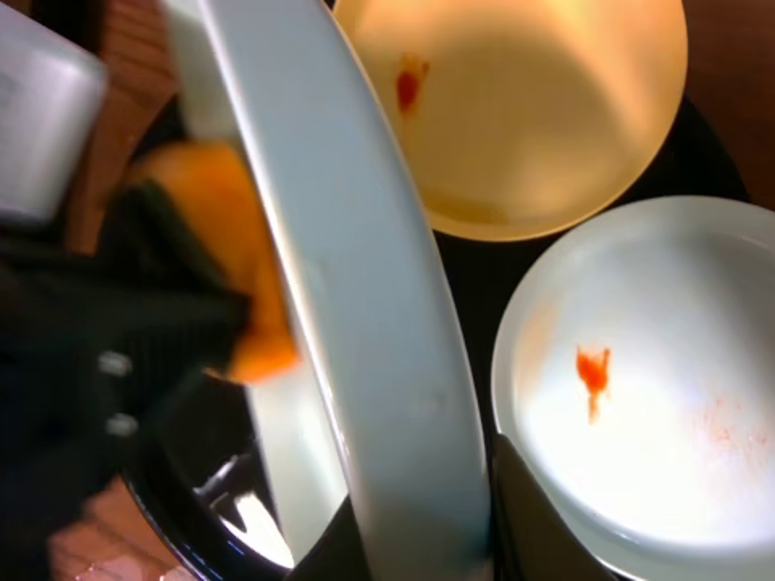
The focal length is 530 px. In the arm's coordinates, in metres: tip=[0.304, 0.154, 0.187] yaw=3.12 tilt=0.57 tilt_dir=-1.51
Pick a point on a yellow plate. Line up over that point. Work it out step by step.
Yellow plate: at (532, 86)
Spot straight below the gripper: (427, 480)
Offset right in the picture: about 0.046 m
Offset up in the picture: about 0.173 m
Picture right, in the arm's axes = (cos(yaw), sin(yaw)) = (cos(3.12), sin(3.12)) = (-1.000, 0.022)
Picture up, in the arm's axes = (-sin(yaw), cos(yaw)) = (-0.022, -1.000)
Move = offset right * picture right + offset up * picture up = 0.046 * (-1.000, 0.022) + 0.173 * (-0.022, -1.000) = (-0.050, -0.172) m
Goal = tip + move = (0.304, 0.154) + (-0.050, -0.172) = (0.254, -0.018) m
Distance to move = sqrt((-0.050)^2 + (-0.172)^2) = 0.179 m
Lined up to begin with (within 0.02 m)? 0.179 >= 0.02, so no
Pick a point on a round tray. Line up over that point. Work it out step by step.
Round tray: at (176, 465)
Spot straight below the gripper: (427, 480)
Offset right in the picture: about -0.149 m
Offset up in the picture: about -0.036 m (as if seen from straight overhead; perspective puts the point's pixel above the landing spot)
Picture right, in the arm's axes = (cos(yaw), sin(yaw)) = (cos(3.12), sin(3.12)) = (-1.000, 0.022)
Picture up, in the arm's axes = (-sin(yaw), cos(yaw)) = (-0.022, -1.000)
Move = offset right * picture right + offset up * picture up = -0.149 * (-1.000, 0.022) + (-0.036) * (-0.022, -1.000) = (0.150, 0.033) m
Goal = tip + move = (0.304, 0.154) + (0.150, 0.033) = (0.454, 0.187) m
Distance to move = sqrt(0.150^2 + 0.033^2) = 0.154 m
Lined up to begin with (within 0.02 m)? 0.154 >= 0.02, so no
